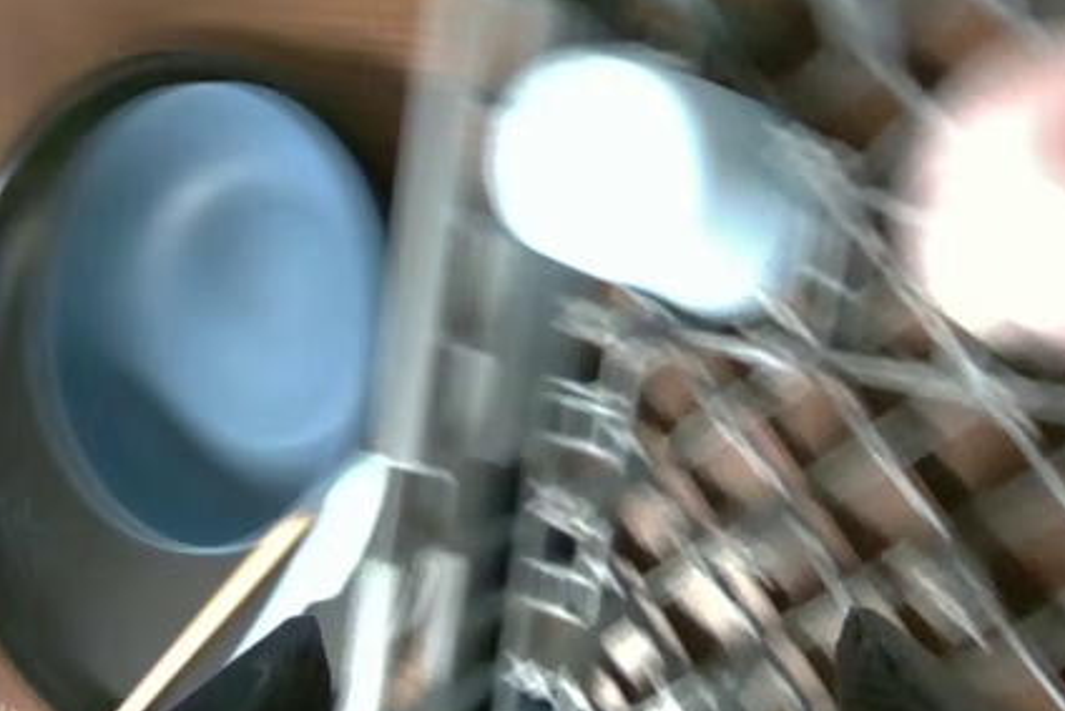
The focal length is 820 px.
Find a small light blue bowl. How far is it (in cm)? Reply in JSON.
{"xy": [212, 265], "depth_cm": 40.5}
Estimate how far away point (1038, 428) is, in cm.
25.6
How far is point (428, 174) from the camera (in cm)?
24.4
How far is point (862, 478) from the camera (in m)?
0.281
